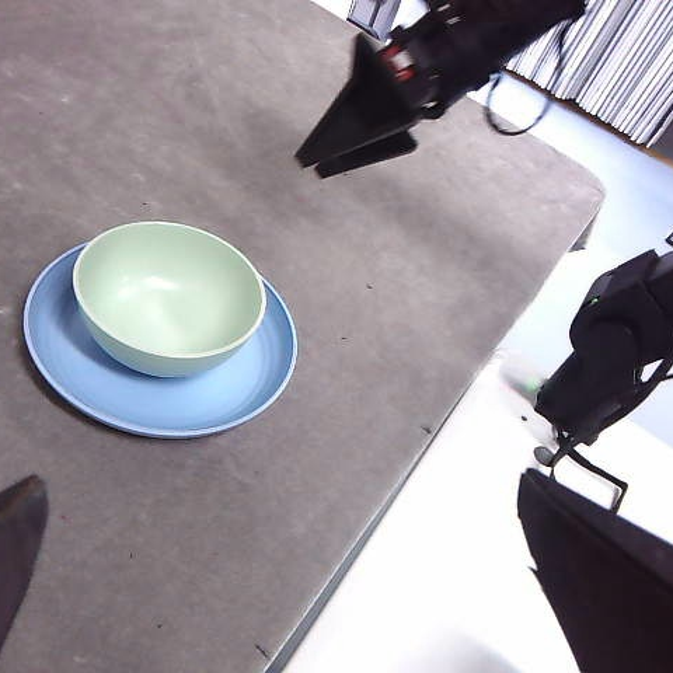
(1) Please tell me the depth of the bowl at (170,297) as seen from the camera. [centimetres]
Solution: I'd estimate 51.2 centimetres.
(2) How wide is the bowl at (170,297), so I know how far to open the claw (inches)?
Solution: The bowl at (170,297): about 5.3 inches.
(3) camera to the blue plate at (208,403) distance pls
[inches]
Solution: 18.2 inches.
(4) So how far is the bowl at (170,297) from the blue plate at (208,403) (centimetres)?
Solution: 10.1 centimetres
